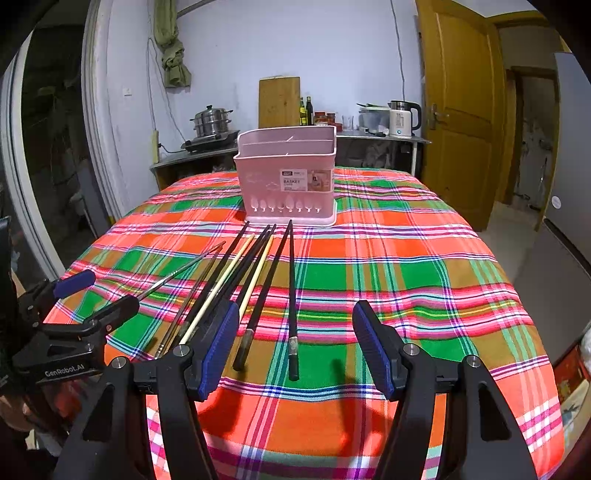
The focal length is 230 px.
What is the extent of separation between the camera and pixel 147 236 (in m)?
0.350

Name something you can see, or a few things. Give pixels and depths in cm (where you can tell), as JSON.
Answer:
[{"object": "metal counter", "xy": [192, 155], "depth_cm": 126.0}, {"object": "pale bluish wall", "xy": [332, 44]}, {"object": "steamer pot", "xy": [212, 120], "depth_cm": 126.5}, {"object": "kettle", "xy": [403, 118], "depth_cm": 106.1}, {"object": "wooden door", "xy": [460, 111], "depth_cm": 102.1}, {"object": "leaning cutting board", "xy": [279, 102], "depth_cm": 141.0}]

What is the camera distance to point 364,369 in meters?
0.146

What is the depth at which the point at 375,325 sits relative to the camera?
9.2cm

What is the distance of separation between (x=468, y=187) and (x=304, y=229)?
1712 millimetres

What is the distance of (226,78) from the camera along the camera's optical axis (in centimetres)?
134.0

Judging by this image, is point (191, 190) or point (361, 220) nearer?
point (361, 220)

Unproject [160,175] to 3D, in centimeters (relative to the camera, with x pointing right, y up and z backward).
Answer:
(-94.4, 51.0, -135.6)

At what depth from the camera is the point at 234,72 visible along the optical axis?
1.318m

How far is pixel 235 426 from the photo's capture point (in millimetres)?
113

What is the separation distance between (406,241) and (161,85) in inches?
73.49

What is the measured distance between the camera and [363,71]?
1253 millimetres

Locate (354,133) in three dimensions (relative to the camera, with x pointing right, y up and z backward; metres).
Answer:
(0.381, 0.716, -1.265)

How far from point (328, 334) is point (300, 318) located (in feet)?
0.102

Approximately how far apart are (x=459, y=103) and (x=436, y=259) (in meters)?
1.570

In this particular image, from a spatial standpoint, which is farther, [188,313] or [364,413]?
[188,313]

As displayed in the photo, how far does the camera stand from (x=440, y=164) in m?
1.250

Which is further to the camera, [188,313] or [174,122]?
[174,122]
